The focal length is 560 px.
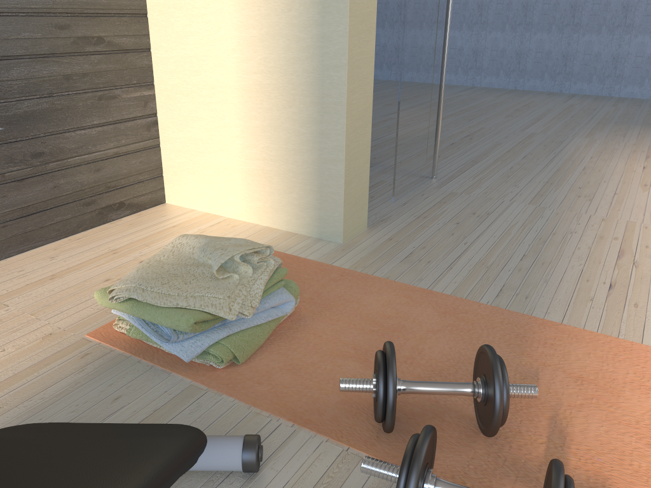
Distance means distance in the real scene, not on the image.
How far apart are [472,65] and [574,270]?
213 inches

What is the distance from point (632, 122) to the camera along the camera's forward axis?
455 cm

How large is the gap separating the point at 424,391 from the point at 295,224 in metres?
1.14

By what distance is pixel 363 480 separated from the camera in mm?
1006

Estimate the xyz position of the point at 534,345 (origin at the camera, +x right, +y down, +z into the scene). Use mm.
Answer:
(529, 256, 1424)

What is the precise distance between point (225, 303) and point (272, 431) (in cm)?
32

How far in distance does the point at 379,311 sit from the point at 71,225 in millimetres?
1216

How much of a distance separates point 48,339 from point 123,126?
1.03 m

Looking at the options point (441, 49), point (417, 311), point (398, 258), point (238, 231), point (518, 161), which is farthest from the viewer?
point (518, 161)

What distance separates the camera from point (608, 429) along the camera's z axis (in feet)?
3.73

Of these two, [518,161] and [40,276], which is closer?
[40,276]

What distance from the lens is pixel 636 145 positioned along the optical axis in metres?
3.71

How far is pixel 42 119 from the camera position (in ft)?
6.19

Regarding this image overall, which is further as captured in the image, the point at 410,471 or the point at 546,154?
the point at 546,154

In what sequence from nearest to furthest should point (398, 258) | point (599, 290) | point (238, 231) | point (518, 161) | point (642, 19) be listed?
point (599, 290)
point (398, 258)
point (238, 231)
point (518, 161)
point (642, 19)

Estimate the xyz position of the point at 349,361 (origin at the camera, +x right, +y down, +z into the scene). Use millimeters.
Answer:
(57, 280, 1348)

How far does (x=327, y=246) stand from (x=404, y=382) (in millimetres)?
966

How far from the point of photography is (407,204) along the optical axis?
248cm

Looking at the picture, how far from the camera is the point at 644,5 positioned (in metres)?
5.67

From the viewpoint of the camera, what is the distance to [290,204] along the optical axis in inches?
83.1

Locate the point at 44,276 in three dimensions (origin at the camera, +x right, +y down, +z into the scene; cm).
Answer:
(-88, 10, 176)

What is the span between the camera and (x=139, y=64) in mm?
2185

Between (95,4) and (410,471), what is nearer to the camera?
(410,471)
